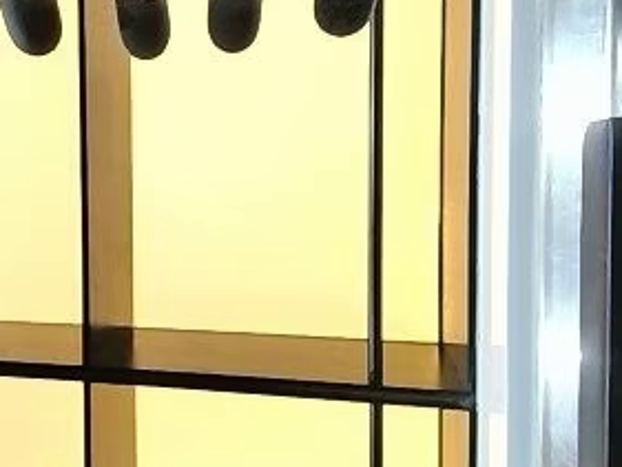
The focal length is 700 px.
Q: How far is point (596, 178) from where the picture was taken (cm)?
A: 38.2 centimetres
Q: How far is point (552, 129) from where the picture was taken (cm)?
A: 40.1 centimetres
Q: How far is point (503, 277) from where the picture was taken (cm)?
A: 42.8 centimetres
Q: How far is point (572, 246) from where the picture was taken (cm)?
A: 39.7 centimetres
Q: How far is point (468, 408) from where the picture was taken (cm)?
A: 53.9 centimetres
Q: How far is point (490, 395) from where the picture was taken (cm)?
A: 45.9 centimetres
